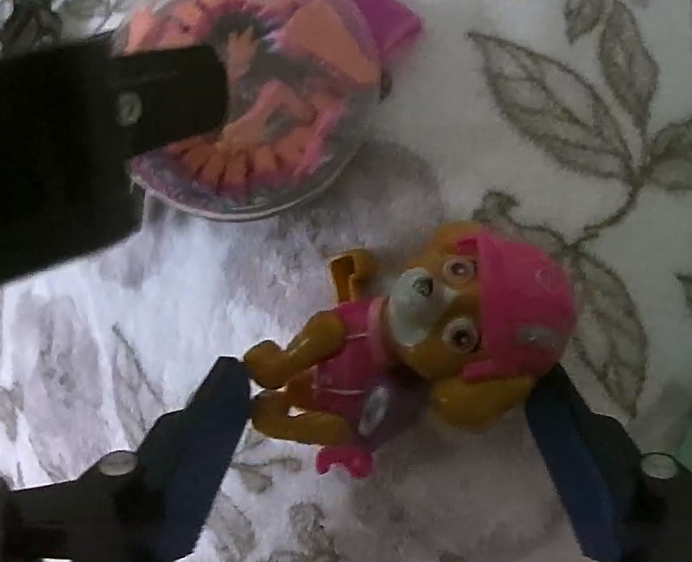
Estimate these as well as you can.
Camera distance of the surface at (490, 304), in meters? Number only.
0.09

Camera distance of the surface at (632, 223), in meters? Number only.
0.12

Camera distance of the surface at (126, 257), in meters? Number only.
0.16

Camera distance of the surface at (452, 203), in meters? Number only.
0.13

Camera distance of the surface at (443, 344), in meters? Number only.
0.09

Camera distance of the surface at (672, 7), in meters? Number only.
0.11

